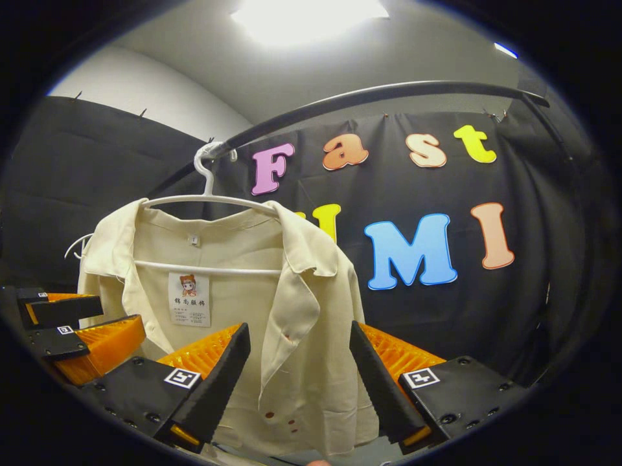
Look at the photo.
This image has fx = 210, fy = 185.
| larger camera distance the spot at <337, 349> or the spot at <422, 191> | spot at <422, 191> |
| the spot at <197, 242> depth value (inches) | 9.2 |
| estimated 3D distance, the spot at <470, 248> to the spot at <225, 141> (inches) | 33.4 |
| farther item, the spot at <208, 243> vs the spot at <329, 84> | spot at <329, 84> |
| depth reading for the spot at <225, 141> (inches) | 9.2 |
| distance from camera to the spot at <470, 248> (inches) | 24.6 |
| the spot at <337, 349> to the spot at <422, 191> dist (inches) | 30.7 |
